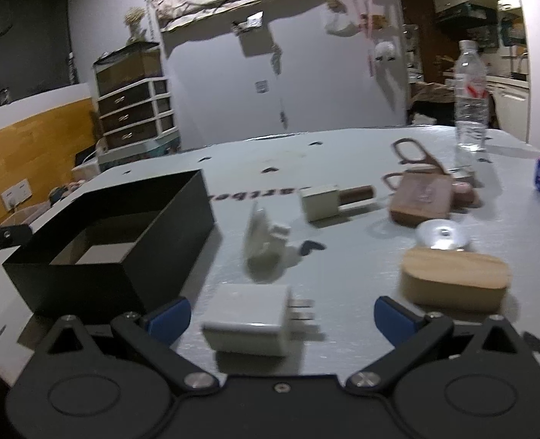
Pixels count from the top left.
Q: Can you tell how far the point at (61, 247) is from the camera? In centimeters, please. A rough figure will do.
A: 29 cm.
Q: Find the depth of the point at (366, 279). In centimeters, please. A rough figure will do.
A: The camera is 21 cm from the point at (366, 279).
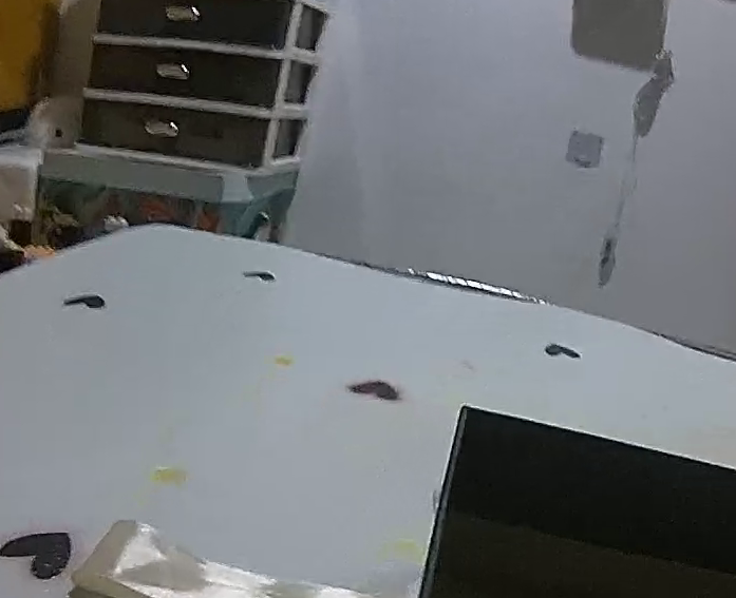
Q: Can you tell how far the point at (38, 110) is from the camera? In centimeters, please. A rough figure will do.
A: 133 cm.
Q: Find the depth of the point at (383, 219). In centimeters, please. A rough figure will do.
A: The camera is 137 cm from the point at (383, 219).
